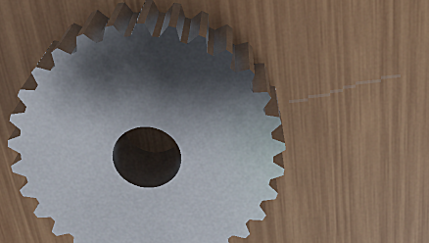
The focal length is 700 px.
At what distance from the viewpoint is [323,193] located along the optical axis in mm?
170

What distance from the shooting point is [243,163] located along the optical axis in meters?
0.148

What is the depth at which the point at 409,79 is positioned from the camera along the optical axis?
15.7 cm

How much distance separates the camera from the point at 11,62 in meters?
0.157

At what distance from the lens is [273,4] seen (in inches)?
5.93

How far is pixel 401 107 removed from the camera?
160 mm

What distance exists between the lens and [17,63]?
0.516ft

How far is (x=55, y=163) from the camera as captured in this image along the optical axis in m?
0.149
